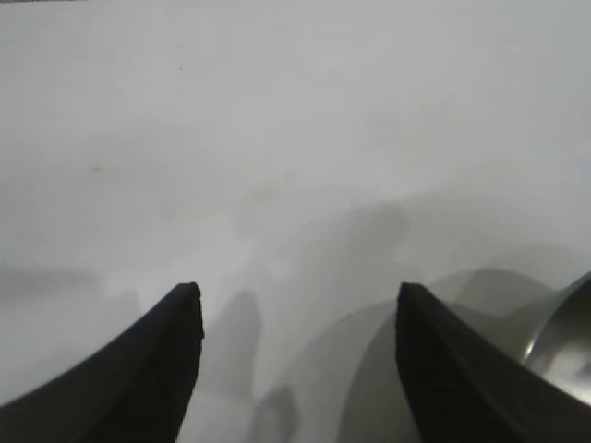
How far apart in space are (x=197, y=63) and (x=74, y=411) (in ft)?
0.771

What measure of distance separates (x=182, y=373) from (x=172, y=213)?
0.145 meters

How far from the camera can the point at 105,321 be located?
213mm

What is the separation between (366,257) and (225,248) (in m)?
0.083

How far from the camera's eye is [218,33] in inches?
11.19

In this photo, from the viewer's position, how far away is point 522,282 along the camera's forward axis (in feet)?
1.024

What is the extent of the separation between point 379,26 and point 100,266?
9.61 inches

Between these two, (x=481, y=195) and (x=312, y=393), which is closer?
(x=312, y=393)

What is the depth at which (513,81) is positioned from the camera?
0.369 meters

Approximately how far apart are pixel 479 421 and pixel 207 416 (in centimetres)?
17.2

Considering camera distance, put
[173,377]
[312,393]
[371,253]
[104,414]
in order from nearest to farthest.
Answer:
[104,414] < [173,377] < [312,393] < [371,253]

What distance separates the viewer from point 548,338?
275 millimetres

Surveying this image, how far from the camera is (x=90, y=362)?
0.273ft

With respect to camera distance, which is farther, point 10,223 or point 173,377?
point 10,223

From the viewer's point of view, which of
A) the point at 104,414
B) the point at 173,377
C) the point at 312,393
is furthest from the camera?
the point at 312,393

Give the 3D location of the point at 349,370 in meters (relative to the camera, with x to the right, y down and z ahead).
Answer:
(0.025, 0.085, 0.252)

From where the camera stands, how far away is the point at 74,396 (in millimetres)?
72

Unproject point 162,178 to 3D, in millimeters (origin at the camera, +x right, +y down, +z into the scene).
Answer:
(-71, -16, 244)

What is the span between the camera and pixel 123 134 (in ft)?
0.797

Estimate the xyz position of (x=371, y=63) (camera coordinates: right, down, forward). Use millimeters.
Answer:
(47, -99, 323)

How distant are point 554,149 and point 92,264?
0.325 m

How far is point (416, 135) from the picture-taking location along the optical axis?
1.045ft

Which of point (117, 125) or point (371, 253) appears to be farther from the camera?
point (371, 253)
